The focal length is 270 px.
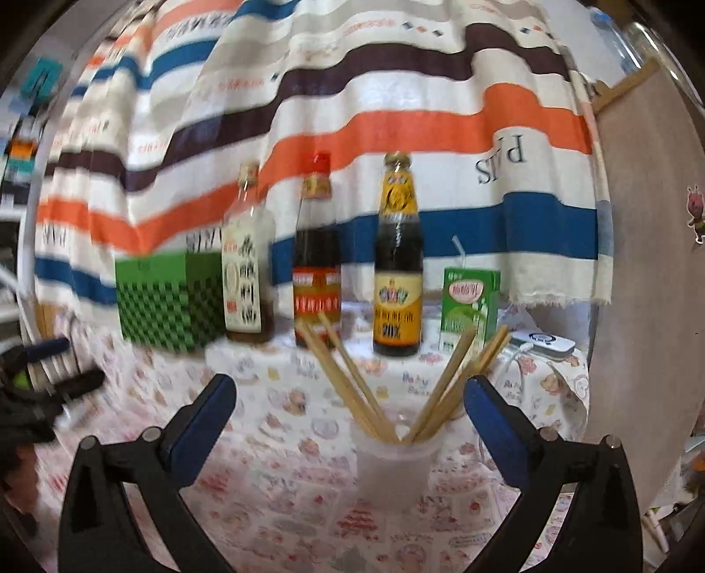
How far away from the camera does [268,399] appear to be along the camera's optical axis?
1.043ft

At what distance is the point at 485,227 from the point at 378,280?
164mm

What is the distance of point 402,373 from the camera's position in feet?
0.95

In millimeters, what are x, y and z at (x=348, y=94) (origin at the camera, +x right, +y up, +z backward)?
(-3, 288, -304)

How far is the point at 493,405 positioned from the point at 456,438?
0.27 metres

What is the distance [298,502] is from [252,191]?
39.3 cm

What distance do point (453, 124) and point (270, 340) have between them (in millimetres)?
393

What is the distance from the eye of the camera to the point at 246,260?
32.6 centimetres

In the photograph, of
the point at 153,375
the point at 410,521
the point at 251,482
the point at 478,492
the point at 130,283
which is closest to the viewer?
the point at 410,521

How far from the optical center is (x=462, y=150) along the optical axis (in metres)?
0.30

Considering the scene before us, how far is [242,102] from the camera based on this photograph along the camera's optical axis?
1.111 ft

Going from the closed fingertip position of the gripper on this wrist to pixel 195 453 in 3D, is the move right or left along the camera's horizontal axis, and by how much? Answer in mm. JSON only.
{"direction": "left", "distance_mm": 51}

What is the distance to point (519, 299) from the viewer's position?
0.24 meters

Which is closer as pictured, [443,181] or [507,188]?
[507,188]

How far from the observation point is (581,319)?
278 millimetres

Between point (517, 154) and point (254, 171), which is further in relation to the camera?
point (254, 171)

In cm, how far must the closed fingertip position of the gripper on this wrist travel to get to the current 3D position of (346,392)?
14.2

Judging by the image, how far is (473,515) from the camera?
0.635ft

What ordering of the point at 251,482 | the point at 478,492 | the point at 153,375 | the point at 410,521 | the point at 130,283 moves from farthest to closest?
1. the point at 153,375
2. the point at 130,283
3. the point at 251,482
4. the point at 478,492
5. the point at 410,521

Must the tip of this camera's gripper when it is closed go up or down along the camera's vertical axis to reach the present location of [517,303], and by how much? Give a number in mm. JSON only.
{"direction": "up", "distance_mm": 30}

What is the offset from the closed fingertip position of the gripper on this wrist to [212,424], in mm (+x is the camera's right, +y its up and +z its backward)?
(-51, -9, 49)

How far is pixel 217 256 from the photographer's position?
346mm

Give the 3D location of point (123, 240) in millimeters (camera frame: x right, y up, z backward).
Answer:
(-421, 105, -360)

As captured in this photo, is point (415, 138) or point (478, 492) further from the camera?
point (415, 138)

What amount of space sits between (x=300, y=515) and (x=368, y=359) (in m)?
0.20

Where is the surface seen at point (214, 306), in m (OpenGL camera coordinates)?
(-0.190, -0.013, -0.345)

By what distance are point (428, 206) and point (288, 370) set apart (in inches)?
10.56
